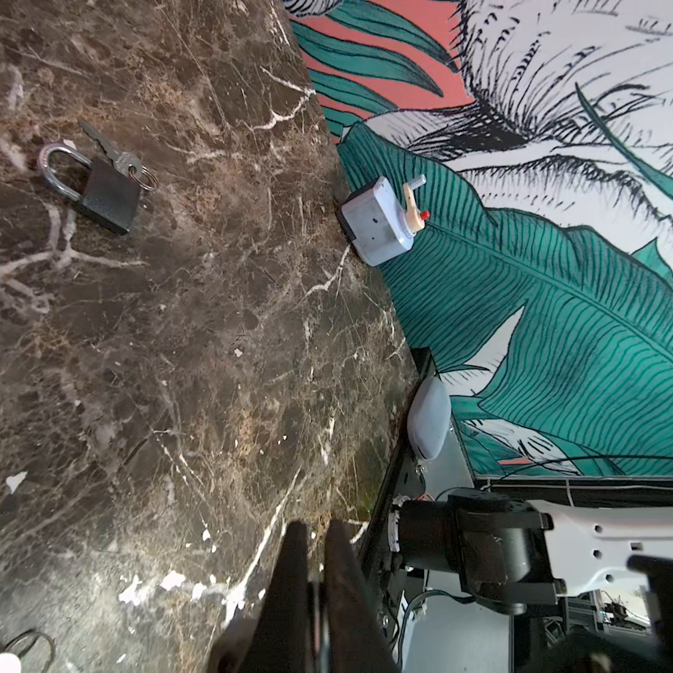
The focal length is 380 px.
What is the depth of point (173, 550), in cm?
21.5
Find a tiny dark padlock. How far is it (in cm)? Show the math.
Pixel: (109, 199)
Endpoints: (74, 208), (102, 160)
Span in pixels = sqrt((102 - 74)**2 + (208 - 160)**2) = 56 px
Physical span ~ 3.1 cm
Distance = focal length * physical span / span in pixels = 380 * 3.1 / 56 = 21.0 cm
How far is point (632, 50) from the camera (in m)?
0.404
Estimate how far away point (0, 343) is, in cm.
16.8
